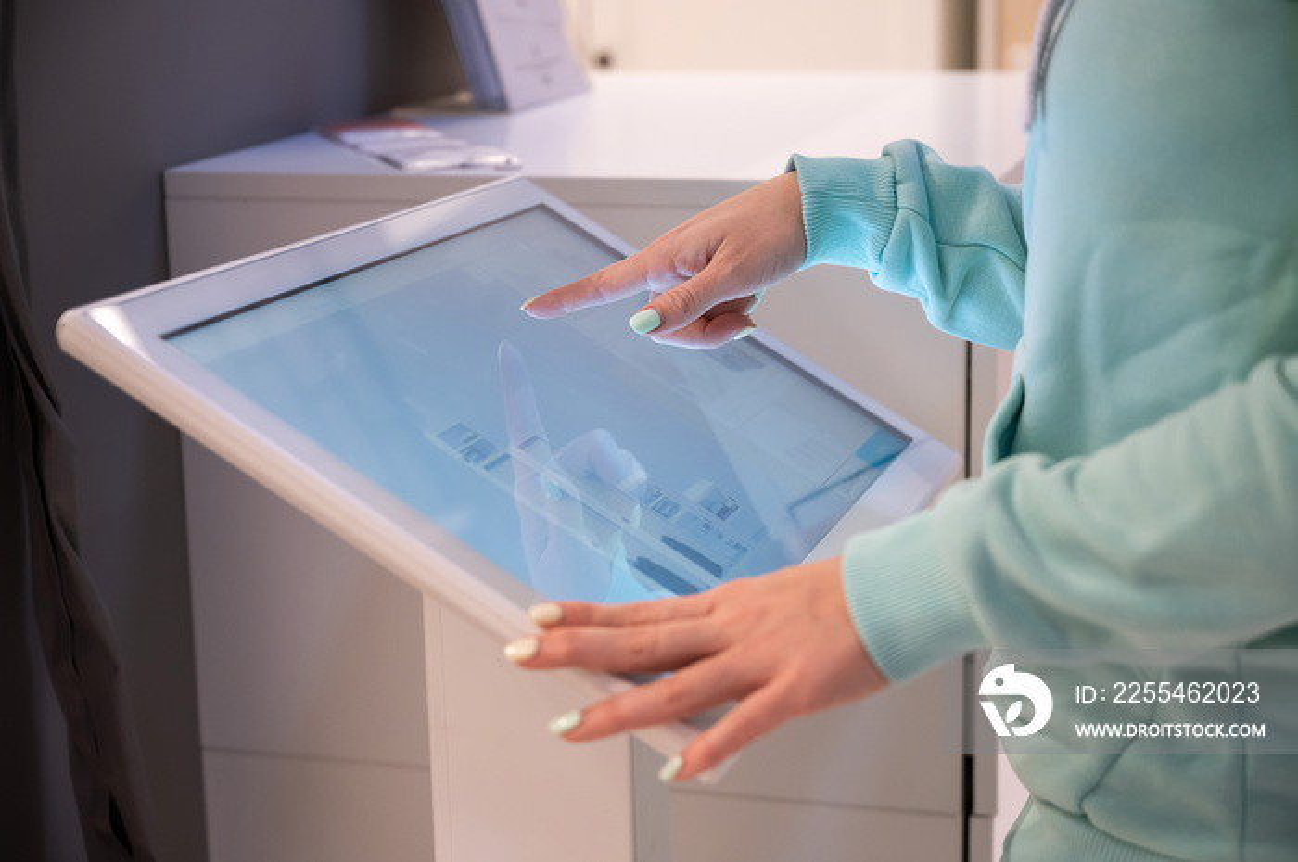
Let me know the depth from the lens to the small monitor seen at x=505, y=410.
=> roughly 112.9 centimetres
